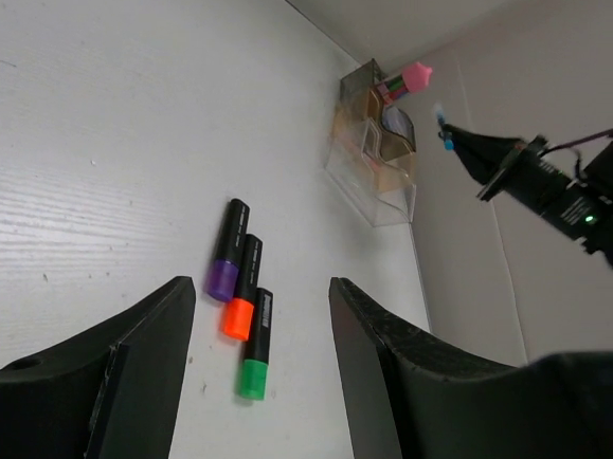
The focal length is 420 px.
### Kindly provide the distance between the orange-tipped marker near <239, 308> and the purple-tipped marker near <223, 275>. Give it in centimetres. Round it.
About 3 cm

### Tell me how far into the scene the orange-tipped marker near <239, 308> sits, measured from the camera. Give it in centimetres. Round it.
About 38 cm

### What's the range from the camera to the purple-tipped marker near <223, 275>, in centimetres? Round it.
About 37 cm

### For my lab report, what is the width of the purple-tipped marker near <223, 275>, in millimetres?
About 25 mm

